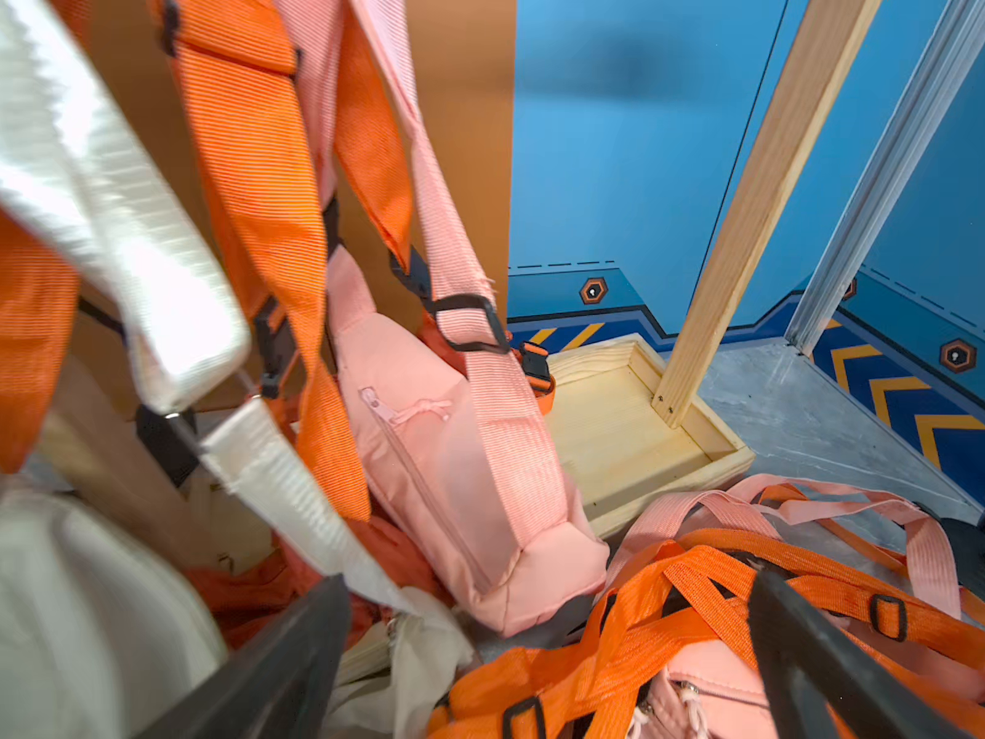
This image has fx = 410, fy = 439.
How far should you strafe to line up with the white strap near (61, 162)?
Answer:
Left 15.6 cm
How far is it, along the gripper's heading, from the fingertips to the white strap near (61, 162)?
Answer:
8.2 cm
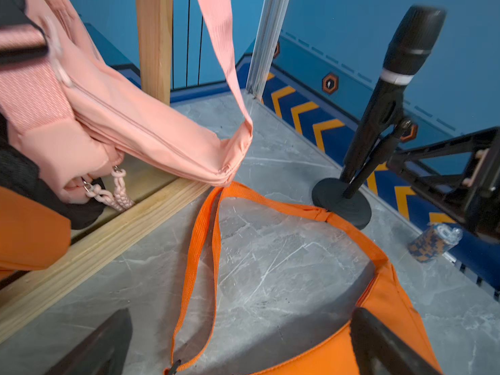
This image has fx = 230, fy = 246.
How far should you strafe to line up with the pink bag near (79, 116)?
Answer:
Left 14.0 cm
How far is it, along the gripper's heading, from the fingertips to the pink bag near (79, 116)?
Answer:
13.9 cm
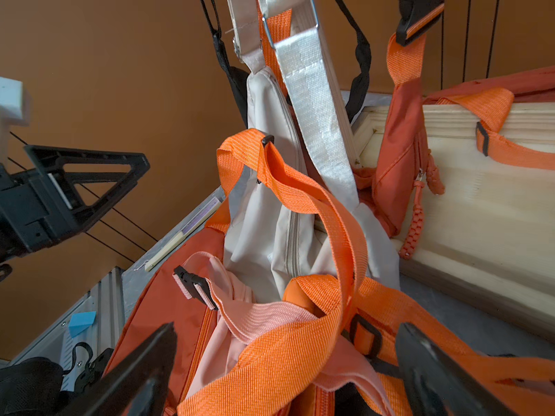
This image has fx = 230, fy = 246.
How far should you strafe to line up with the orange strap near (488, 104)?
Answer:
Right 25.5 cm
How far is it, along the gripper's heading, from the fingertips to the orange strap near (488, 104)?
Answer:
25.6 cm
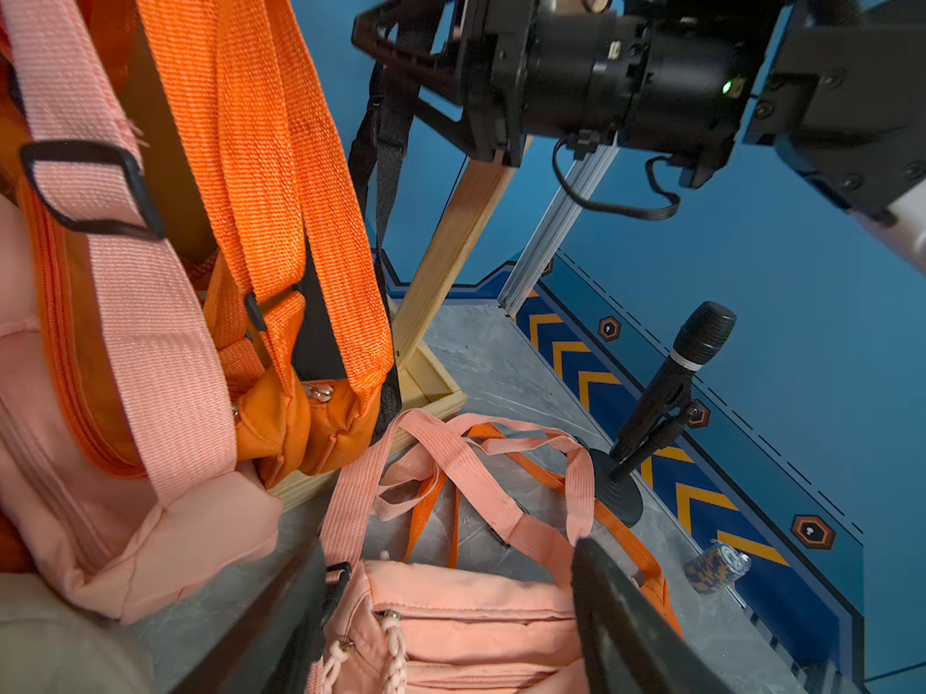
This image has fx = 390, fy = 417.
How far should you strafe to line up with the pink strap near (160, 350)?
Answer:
Left 11.7 cm
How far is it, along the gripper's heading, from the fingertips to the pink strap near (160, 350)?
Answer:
7.5 cm
